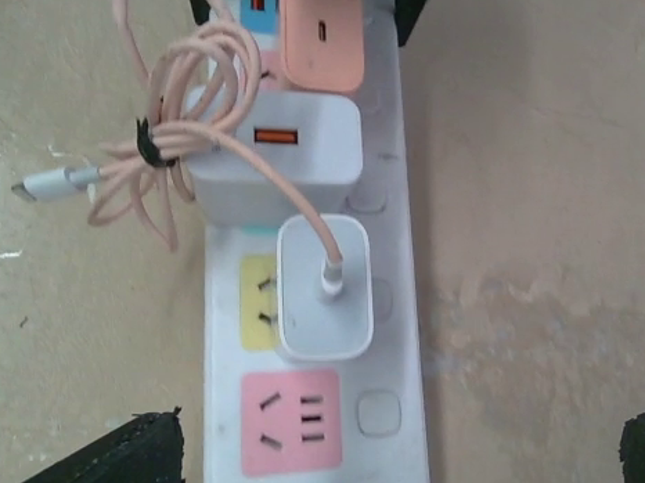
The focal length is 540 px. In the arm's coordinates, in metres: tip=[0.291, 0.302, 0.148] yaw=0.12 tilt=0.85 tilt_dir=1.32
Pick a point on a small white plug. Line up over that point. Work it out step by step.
Small white plug: pixel (324, 287)
Spot straight below the gripper: (294, 442)
Gap right in the image ≈ -0.003 m
Gap up in the image ≈ 0.043 m
Image right, in the arm's axes = (cos(yaw), sin(yaw)) = (cos(0.12), sin(0.12)) = (0.993, 0.120)
Image up, in the arm's axes = (-sin(yaw), cos(yaw)) = (-0.120, 0.993)
Move = gap right * image right + gap up * image up = -0.003 * (0.993, 0.120) + 0.043 * (-0.120, 0.993) = (-0.008, 0.042) m
New position = tip + move = (0.291, 0.302) + (-0.008, 0.042) = (0.283, 0.344) m
Length of the move = sqrt((-0.008)^2 + 0.042^2) = 0.043 m
Already lined up (within 0.02 m)? 0.043 >= 0.02, so no
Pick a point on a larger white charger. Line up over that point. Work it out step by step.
Larger white charger: pixel (280, 152)
Spot straight below the gripper: (294, 442)
Gap right in the image ≈ -0.019 m
Gap up in the image ≈ 0.077 m
Image right, in the arm's axes = (cos(yaw), sin(yaw)) = (cos(0.12), sin(0.12)) = (0.993, 0.120)
Image up, in the arm's axes = (-sin(yaw), cos(yaw)) = (-0.120, 0.993)
Move = gap right * image right + gap up * image up = -0.019 * (0.993, 0.120) + 0.077 * (-0.120, 0.993) = (-0.028, 0.074) m
New position = tip + move = (0.291, 0.302) + (-0.028, 0.074) = (0.263, 0.376) m
Length of the move = sqrt((-0.028)^2 + 0.074^2) = 0.079 m
Already lined up (within 0.02 m)? 0.079 >= 0.02, so no
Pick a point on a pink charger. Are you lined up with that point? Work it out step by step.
Pink charger: pixel (324, 31)
Spot straight below the gripper: (294, 442)
Gap right in the image ≈ -0.008 m (as if seen from straight overhead; perspective puts the point's pixel right of the landing spot)
Gap up in the image ≈ 0.127 m
Image right, in the arm's axes = (cos(yaw), sin(yaw)) = (cos(0.12), sin(0.12)) = (0.993, 0.120)
Image up, in the arm's axes = (-sin(yaw), cos(yaw)) = (-0.120, 0.993)
Move = gap right * image right + gap up * image up = -0.008 * (0.993, 0.120) + 0.127 * (-0.120, 0.993) = (-0.023, 0.125) m
New position = tip + move = (0.291, 0.302) + (-0.023, 0.125) = (0.268, 0.427) m
Length of the move = sqrt((-0.023)^2 + 0.125^2) = 0.127 m
Lined up (within 0.02 m)? 0.127 >= 0.02, so no
